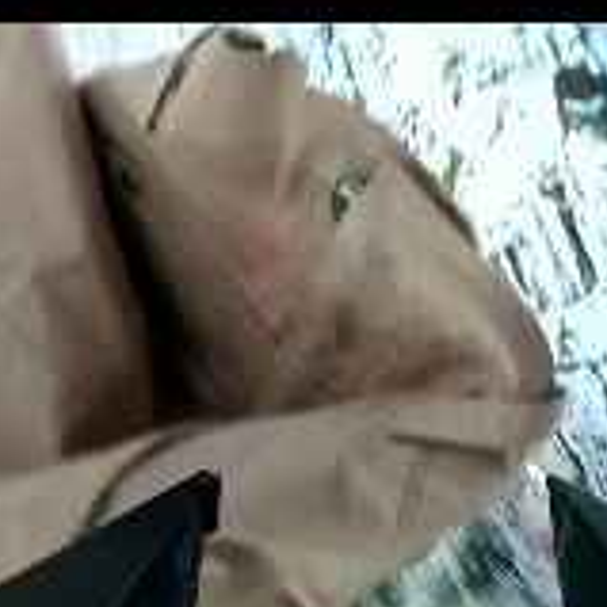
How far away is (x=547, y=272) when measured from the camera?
25.8 centimetres

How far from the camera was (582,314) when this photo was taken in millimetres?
255

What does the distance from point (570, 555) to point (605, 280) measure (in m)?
0.116

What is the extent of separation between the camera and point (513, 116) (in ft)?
0.812

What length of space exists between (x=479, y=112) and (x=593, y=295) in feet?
0.200

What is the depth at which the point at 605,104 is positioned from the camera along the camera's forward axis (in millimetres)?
228

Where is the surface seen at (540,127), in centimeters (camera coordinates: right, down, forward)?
(6.3, -4.7, 24.3)

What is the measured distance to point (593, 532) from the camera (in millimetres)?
136

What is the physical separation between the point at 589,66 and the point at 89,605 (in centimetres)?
18.2

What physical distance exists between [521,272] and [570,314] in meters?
0.019

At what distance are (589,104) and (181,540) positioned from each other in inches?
6.16

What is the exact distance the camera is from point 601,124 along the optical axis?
230 millimetres

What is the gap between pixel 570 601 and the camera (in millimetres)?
148

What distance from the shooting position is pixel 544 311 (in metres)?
0.264

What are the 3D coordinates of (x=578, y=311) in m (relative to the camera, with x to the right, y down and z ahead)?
(0.079, 0.002, 0.255)

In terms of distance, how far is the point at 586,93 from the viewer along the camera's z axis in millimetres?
230

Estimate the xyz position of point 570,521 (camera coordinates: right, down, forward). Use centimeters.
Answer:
(4.5, 3.7, 14.6)

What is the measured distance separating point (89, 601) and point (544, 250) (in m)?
0.183
